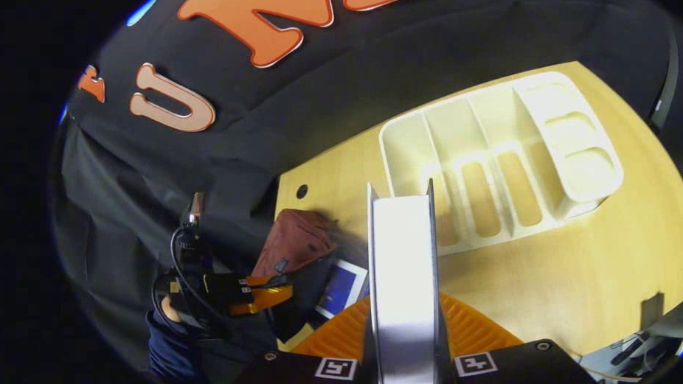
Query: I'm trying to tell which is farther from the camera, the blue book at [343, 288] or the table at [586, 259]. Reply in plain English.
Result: That's the blue book.
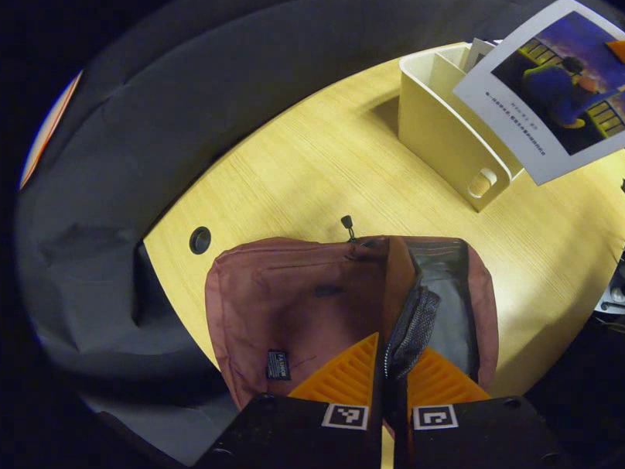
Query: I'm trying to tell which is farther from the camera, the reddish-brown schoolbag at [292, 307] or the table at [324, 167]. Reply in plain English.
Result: That's the table.
